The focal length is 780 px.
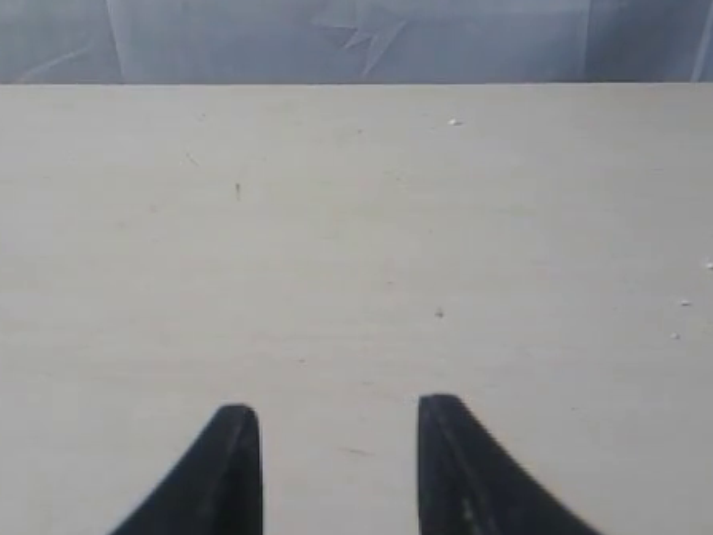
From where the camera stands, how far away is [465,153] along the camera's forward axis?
569 mm

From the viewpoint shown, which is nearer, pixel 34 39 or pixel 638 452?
pixel 638 452

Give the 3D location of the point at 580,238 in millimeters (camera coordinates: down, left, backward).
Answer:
(-18, -135, -479)

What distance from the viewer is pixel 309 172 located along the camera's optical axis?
0.545 m

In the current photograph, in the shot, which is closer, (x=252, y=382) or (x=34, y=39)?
(x=252, y=382)

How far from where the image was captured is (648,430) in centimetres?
35.5

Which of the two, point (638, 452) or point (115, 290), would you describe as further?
point (115, 290)

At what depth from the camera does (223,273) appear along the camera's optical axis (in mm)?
447

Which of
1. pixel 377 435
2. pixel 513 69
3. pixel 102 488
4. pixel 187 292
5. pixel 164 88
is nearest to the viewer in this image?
pixel 102 488

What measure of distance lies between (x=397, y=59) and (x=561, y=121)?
9.62 inches

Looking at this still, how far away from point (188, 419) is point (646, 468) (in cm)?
19.9

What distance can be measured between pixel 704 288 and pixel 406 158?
0.216 m

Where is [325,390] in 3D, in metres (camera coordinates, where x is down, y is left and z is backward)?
(0.058, 0.015, -0.372)

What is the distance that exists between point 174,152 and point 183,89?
0.114m

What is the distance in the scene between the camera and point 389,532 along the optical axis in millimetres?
311

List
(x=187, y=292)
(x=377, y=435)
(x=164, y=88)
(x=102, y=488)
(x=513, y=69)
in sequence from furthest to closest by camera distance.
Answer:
1. (x=513, y=69)
2. (x=164, y=88)
3. (x=187, y=292)
4. (x=377, y=435)
5. (x=102, y=488)

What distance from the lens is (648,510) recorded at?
1.054 feet

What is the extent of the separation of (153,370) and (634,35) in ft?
2.020

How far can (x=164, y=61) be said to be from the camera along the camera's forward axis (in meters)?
0.817

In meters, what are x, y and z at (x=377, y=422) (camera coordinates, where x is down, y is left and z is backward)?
(0.070, -0.010, -0.356)

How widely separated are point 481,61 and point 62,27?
0.433m

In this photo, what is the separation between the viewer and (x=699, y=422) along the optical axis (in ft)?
1.180

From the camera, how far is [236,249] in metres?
0.466
